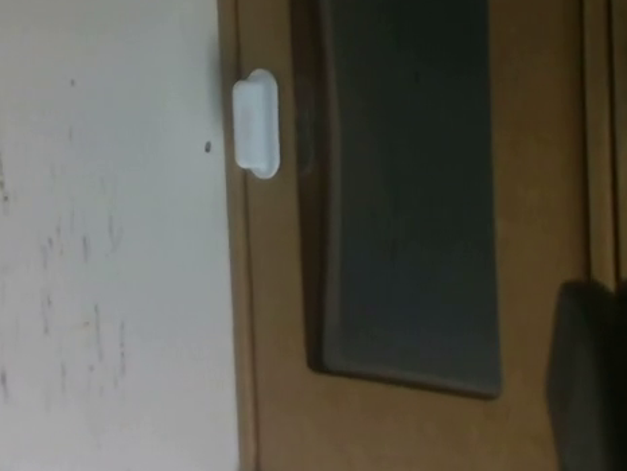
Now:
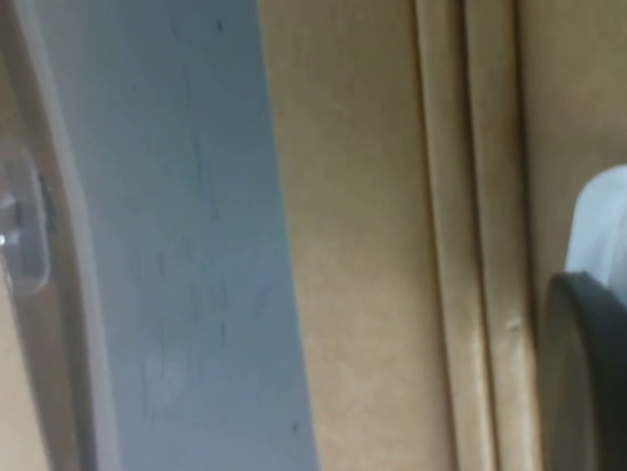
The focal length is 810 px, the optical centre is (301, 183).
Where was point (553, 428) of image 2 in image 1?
on the gripper
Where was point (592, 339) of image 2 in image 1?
on the gripper
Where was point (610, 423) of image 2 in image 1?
on the gripper
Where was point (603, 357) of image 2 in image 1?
on the gripper
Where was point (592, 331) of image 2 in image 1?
on the gripper
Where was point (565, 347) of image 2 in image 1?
on the gripper
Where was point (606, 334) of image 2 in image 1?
on the gripper
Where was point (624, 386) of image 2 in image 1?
on the gripper
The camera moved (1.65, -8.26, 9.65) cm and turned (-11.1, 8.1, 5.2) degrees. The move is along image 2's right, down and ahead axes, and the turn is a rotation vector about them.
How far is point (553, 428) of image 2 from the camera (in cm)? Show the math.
Match in image 1: it moves with the camera, so can't triangulate
Estimated depth ≈ 11.2 cm
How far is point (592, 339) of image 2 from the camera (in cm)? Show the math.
Match in image 1: it moves with the camera, so can't triangulate
Estimated depth ≈ 9.5 cm
